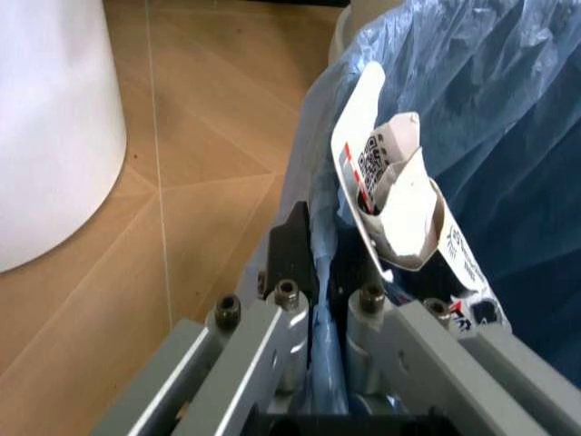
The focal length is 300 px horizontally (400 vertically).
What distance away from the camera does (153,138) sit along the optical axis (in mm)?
517

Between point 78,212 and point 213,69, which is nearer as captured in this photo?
point 78,212

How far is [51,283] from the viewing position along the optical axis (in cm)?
38.3

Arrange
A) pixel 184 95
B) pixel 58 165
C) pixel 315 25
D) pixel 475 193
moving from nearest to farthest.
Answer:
pixel 475 193
pixel 58 165
pixel 184 95
pixel 315 25

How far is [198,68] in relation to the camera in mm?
619

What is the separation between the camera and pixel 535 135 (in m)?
0.17

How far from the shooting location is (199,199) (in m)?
0.49

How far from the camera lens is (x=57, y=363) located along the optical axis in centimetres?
34.9

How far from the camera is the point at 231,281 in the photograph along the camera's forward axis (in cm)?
44.2

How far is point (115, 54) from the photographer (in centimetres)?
57.9

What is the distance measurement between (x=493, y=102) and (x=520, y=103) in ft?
0.04

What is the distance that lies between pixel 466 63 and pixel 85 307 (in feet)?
1.50

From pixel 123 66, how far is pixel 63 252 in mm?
312

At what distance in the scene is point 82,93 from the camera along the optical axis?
0.34 metres

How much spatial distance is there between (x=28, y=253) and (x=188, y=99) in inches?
12.71

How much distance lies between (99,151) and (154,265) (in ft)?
0.46

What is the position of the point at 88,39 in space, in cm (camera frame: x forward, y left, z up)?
(33.0, 23.1, 15.5)

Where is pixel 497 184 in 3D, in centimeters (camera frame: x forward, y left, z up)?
(19.0, -13.7, 1.7)

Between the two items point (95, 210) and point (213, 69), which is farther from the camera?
point (213, 69)

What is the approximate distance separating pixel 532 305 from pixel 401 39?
16.2 cm

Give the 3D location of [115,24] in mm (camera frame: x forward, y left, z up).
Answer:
(615, 372, 312)

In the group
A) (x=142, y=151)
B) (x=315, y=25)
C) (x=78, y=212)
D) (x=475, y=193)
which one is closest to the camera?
(x=475, y=193)
